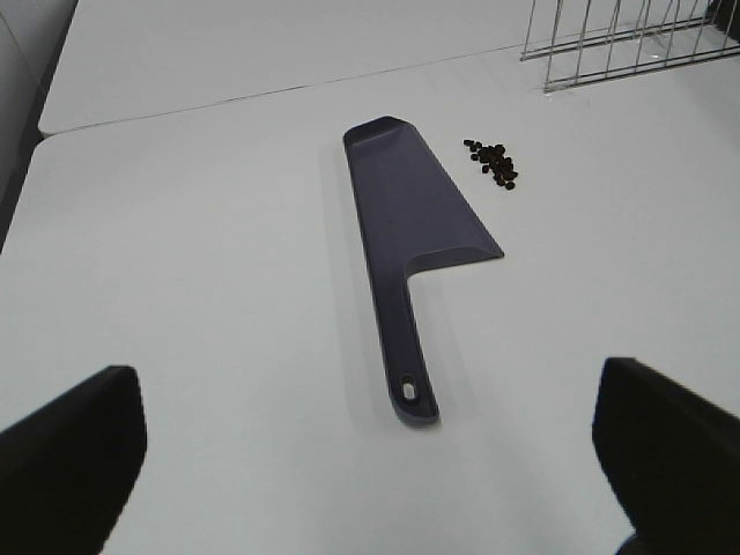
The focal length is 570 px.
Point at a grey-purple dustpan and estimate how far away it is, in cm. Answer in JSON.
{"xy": [412, 228], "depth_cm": 52.1}
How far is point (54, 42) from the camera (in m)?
0.869
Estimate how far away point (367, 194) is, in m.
0.555
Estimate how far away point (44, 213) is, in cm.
58.0
